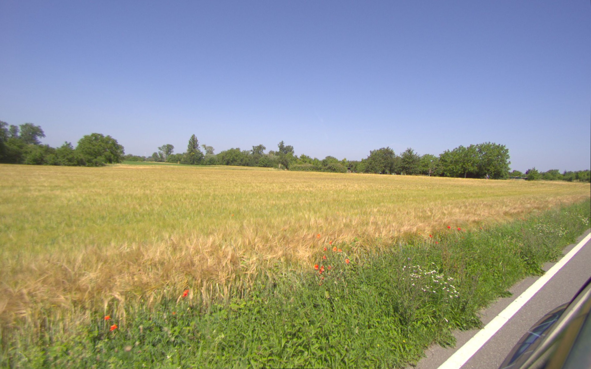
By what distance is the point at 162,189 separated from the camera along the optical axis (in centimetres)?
1623

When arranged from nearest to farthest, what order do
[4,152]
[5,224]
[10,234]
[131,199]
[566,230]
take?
[10,234], [5,224], [566,230], [131,199], [4,152]

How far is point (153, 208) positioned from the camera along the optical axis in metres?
9.75

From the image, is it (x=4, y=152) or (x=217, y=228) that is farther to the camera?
(x=4, y=152)

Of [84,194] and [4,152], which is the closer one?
[84,194]

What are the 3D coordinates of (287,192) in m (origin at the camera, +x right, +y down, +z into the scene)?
(-0.23, 0.67, 17.75)

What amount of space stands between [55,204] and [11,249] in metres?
6.49

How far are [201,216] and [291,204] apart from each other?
3.91 metres

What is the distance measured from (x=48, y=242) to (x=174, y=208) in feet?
14.9

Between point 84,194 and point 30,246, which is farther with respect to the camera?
point 84,194

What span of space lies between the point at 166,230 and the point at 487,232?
23.3 ft

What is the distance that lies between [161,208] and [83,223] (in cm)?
255

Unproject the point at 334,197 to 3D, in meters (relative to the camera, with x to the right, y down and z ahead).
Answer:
(2.23, 0.84, 15.92)

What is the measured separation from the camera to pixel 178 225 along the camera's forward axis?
7294mm

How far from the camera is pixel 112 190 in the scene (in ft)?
46.8

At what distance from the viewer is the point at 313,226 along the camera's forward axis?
6.82 meters

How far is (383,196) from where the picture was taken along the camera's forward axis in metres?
17.9

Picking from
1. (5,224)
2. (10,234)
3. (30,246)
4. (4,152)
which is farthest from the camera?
(4,152)

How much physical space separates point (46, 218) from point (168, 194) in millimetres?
6081

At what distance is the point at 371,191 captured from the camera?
875 inches

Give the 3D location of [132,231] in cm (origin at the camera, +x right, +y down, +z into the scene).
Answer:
(-346, 106, 665)

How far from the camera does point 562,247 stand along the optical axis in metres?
6.87

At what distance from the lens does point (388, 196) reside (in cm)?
1828
